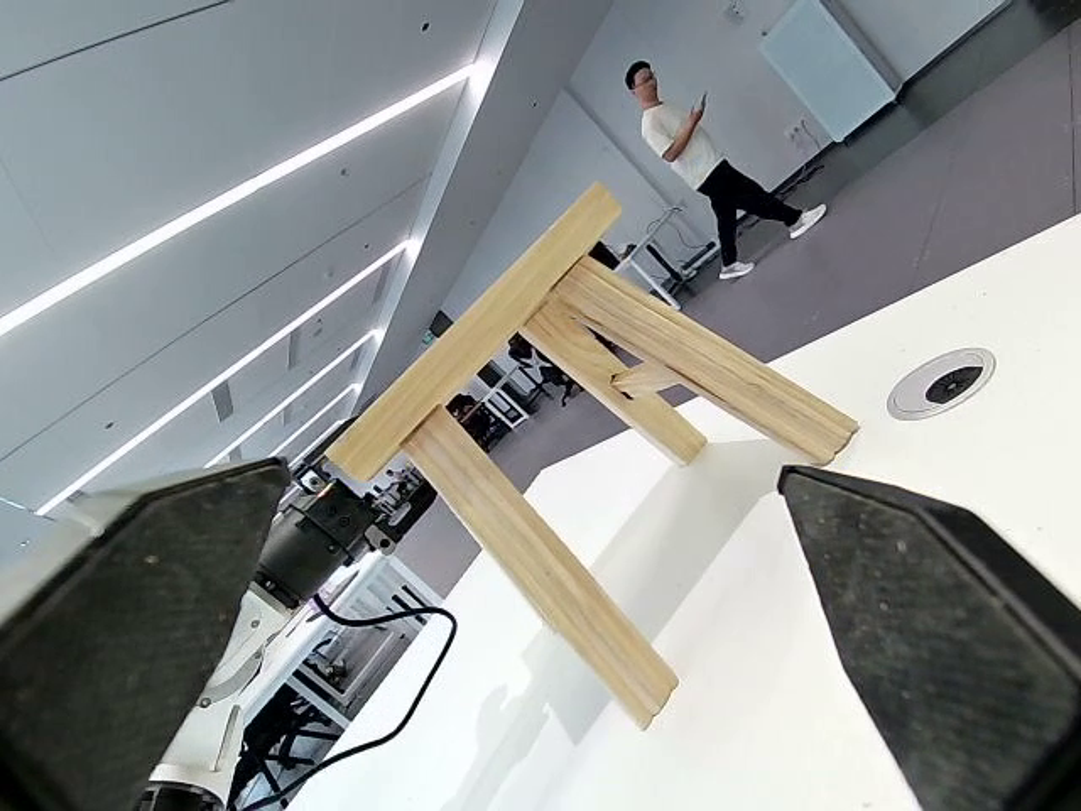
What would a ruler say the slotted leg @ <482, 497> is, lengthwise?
Estimated 207 mm.
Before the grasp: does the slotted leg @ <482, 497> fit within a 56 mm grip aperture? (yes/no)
yes
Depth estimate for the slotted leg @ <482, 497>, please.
It's about 297 mm away.
